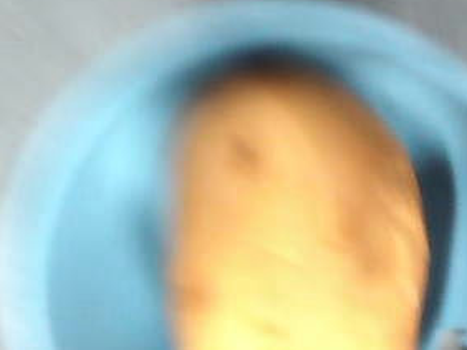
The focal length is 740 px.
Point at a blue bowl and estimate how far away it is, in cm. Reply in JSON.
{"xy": [86, 213], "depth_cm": 18.9}
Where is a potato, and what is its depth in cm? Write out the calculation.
Position in the image: (300, 234)
Edge pixels: (171, 261), (426, 275)
Apparent size = sqrt((426 - 171)^2 + (275 - 261)^2) = 255 px
Physical size ≈ 5.8 cm
Depth = focal length * physical size / apparent size = 740 * 5.8 / 255 = 16.8 cm
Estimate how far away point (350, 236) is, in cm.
15.5
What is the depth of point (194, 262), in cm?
17.1
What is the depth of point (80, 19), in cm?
21.8
